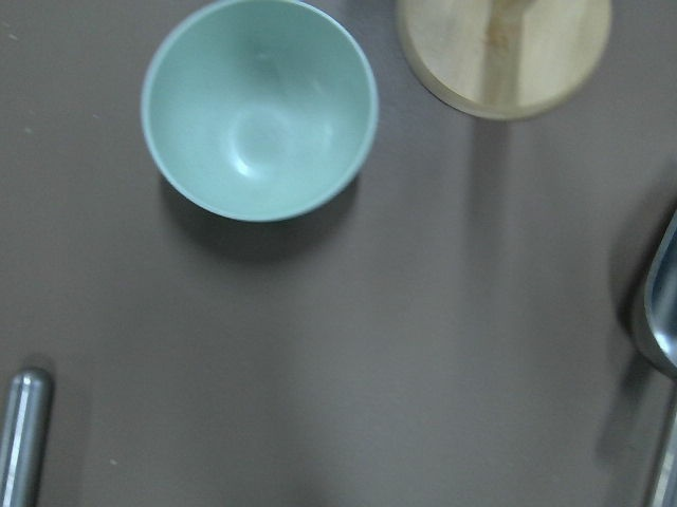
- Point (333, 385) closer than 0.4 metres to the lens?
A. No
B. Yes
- B
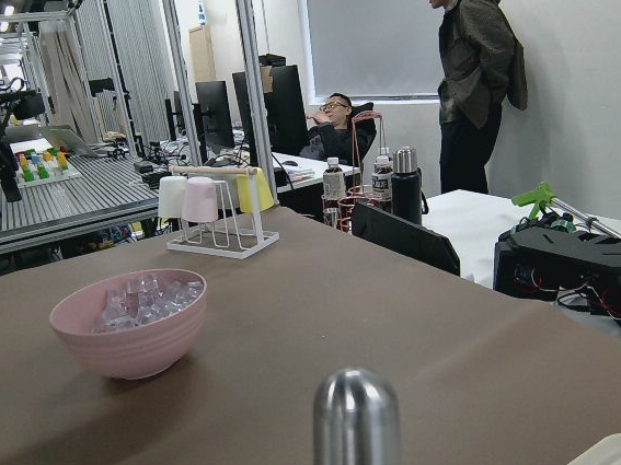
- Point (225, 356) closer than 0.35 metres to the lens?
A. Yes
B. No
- B
